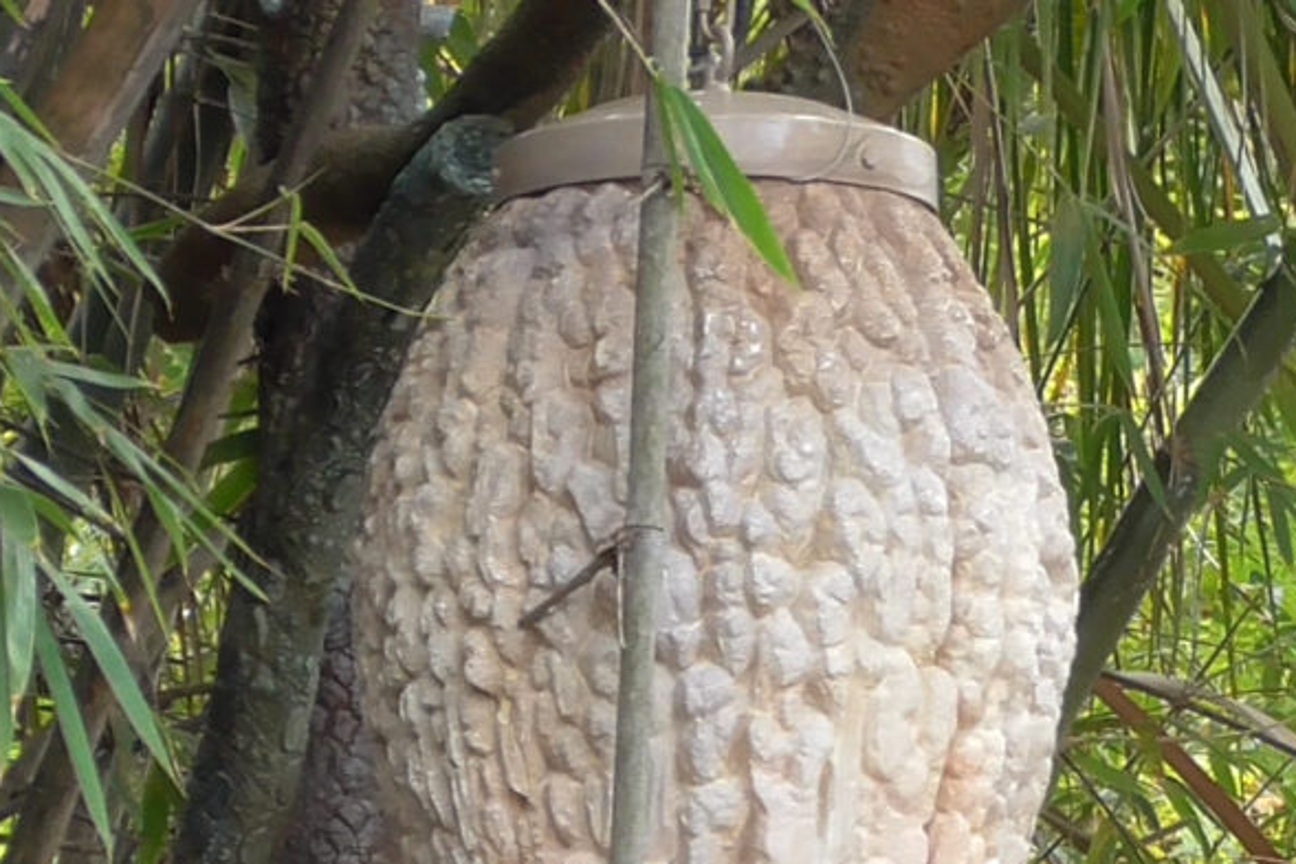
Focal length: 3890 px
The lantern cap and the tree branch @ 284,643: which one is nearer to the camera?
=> the lantern cap
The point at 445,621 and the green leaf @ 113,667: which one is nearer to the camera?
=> the point at 445,621
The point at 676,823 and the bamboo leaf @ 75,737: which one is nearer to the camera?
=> the point at 676,823
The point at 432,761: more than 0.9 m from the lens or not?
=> yes
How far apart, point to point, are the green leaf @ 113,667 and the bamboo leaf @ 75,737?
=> roughly 0.04 m
